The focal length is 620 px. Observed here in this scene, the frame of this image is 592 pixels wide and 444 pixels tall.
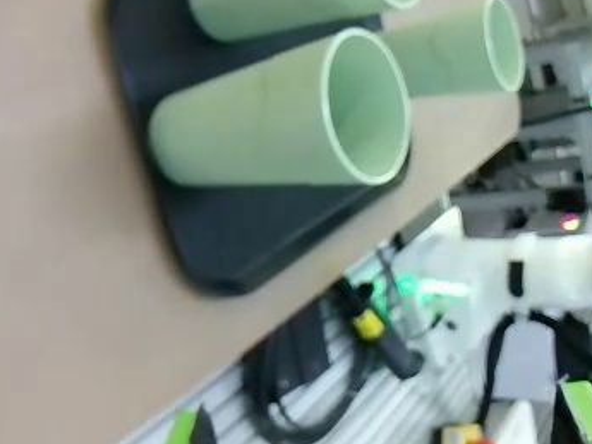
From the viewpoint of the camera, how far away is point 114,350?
0.391 m

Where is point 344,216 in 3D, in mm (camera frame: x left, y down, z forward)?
(-44, -5, 572)

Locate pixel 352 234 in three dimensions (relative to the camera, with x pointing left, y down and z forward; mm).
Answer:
(-54, 12, 593)

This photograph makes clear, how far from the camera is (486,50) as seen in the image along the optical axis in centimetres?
47.5

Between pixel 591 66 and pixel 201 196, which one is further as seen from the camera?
pixel 591 66

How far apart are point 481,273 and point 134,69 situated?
639 millimetres

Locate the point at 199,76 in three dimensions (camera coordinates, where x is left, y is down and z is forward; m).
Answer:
(0.072, -0.108, 0.452)

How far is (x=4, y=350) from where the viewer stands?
33.2 cm

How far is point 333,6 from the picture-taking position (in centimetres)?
37.8

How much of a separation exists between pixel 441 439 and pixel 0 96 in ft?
3.036

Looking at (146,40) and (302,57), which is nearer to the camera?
(302,57)

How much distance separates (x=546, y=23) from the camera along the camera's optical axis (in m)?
3.539

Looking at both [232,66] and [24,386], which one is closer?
[24,386]

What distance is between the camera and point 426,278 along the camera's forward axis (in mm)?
926

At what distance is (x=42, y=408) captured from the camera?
34.7cm

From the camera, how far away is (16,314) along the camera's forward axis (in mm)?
340

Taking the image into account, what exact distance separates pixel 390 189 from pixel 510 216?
2165mm

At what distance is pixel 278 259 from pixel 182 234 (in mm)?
97

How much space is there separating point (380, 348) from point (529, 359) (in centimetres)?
155.6

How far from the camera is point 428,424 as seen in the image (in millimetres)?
996

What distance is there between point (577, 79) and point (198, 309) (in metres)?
1.975

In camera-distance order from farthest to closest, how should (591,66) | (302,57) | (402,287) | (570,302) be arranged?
(591,66)
(402,287)
(570,302)
(302,57)

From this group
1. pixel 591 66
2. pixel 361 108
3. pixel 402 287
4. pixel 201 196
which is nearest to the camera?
pixel 361 108
